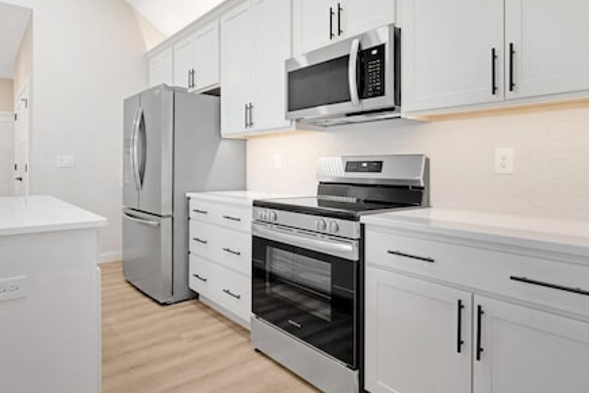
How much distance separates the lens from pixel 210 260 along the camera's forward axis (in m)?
2.92

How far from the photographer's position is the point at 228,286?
9.02 feet

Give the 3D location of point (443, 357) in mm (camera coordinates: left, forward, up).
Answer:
(-545, 1597, -594)

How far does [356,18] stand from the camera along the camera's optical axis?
2.18 meters

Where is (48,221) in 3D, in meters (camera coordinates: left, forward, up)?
(0.99, 1.47, -0.10)

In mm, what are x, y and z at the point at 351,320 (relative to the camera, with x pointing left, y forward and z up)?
(-244, 1860, -552)

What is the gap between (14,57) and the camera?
5.30 m

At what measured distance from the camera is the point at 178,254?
123 inches

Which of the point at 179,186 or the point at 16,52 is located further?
the point at 16,52

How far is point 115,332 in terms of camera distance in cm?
258

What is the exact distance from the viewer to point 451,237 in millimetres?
1540

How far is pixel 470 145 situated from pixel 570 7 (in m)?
0.72

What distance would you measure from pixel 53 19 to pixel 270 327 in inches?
154

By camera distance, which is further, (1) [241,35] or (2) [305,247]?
(1) [241,35]

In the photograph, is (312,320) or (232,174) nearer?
(312,320)

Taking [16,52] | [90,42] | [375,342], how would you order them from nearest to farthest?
[375,342] → [90,42] → [16,52]

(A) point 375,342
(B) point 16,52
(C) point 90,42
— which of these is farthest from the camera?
(B) point 16,52

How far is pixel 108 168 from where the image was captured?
4.30m

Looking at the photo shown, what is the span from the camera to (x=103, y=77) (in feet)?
13.8

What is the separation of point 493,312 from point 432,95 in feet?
3.22

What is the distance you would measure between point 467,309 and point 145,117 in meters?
2.72

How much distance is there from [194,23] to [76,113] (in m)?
1.74

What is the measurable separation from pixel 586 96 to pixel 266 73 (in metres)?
1.86
